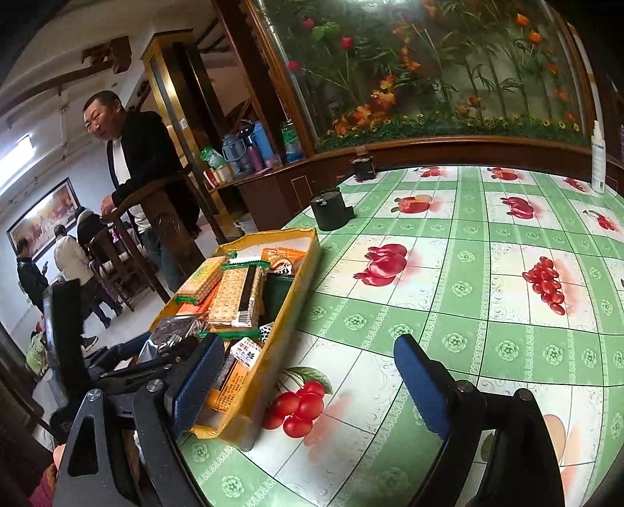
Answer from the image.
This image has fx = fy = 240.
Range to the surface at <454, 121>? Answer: approximately 89.6 cm
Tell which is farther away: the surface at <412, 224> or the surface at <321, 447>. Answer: the surface at <412, 224>
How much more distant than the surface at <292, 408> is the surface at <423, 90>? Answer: approximately 70.1 cm
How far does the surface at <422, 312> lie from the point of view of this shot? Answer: approximately 21.5 cm
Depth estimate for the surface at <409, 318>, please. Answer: approximately 21.6 cm
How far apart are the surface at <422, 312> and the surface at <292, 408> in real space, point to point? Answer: approximately 15.1 cm
